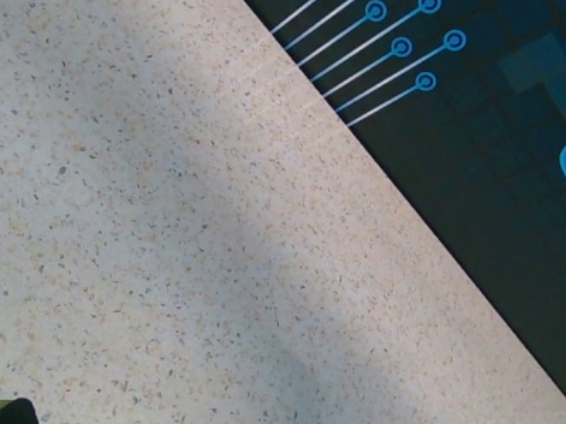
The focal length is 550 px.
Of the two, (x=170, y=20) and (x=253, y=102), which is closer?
(x=170, y=20)

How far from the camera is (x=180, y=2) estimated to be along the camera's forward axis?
0.416 meters

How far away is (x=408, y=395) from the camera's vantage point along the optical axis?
0.454m

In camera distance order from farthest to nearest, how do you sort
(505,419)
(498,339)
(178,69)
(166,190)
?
(498,339)
(505,419)
(178,69)
(166,190)

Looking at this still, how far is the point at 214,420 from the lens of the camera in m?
0.317

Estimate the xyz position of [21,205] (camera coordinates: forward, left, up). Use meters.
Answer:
(0.281, 0.132, 0.003)

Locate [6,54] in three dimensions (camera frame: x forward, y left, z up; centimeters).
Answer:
(30.4, 15.0, 8.5)

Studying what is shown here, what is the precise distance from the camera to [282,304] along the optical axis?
0.387 m

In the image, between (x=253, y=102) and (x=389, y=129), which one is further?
(x=389, y=129)

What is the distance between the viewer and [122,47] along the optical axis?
36.2cm

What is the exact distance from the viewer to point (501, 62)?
1.445ft

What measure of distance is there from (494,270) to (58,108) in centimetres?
46.2

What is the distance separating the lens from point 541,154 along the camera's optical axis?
479mm

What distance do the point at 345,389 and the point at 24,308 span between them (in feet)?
0.770

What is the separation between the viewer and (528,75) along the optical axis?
440 mm

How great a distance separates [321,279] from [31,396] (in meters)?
0.228

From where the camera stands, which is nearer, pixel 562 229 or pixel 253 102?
pixel 253 102

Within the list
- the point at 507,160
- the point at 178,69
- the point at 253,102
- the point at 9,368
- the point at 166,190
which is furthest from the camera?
the point at 507,160

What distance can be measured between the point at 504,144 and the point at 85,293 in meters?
0.373

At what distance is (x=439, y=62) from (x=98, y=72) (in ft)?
0.891

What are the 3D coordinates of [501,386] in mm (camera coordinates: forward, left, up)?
(570, -232, -185)

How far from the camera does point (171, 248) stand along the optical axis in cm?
33.7

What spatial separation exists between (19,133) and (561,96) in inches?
15.63
